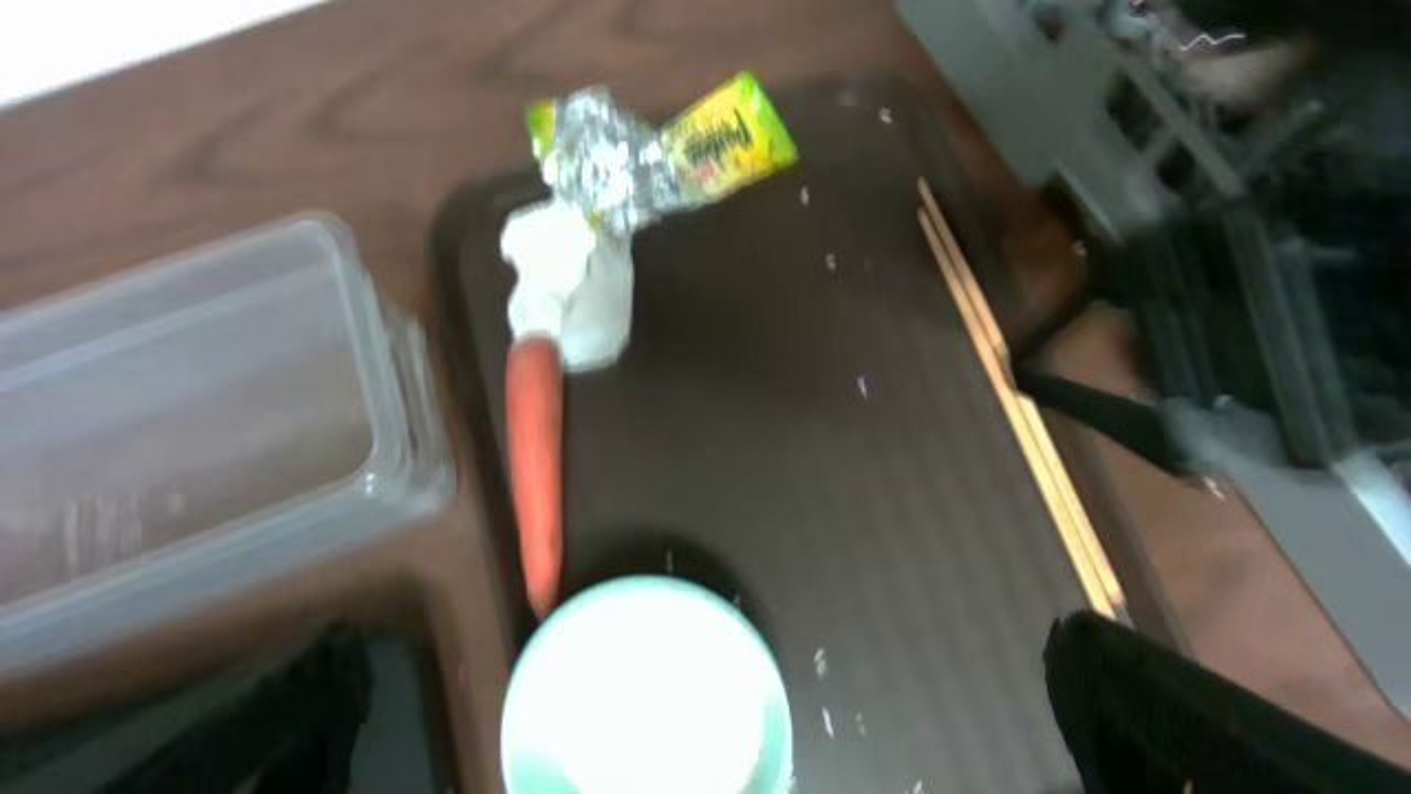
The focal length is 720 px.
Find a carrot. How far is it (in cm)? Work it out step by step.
Location: (532, 367)
Edge pixels: (534, 338), (534, 609)
Size in the image = 609 − 338 = 271 px
True size ≈ 13.4 cm
Distance from the camera = focal length × true size ÷ size in the image = 720 × 13.4 ÷ 271 = 35.6 cm
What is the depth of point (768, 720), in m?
0.305
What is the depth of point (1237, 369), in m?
0.164
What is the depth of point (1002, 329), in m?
0.379
